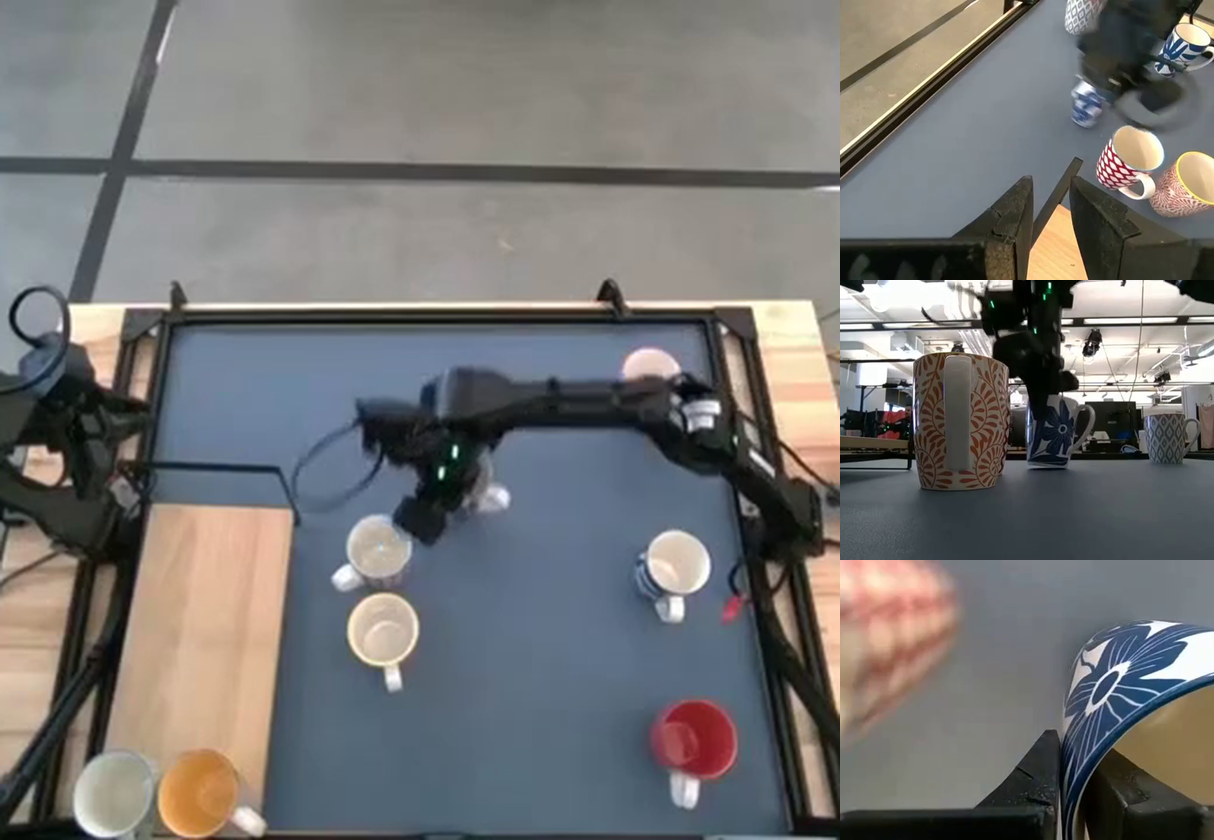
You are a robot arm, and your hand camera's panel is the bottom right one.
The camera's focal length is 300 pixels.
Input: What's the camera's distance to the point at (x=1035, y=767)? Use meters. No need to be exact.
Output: The depth is 0.08 meters.
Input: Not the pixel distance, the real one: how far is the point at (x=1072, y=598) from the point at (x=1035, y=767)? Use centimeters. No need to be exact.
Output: Somewhere around 11 centimeters.
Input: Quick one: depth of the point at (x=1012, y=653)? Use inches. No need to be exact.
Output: Around 7 inches.
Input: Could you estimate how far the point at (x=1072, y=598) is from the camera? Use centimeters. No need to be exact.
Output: It's 15 centimeters away.
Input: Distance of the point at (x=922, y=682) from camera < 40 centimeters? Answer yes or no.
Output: yes
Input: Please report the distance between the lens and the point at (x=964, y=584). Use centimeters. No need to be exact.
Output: 16 centimeters.
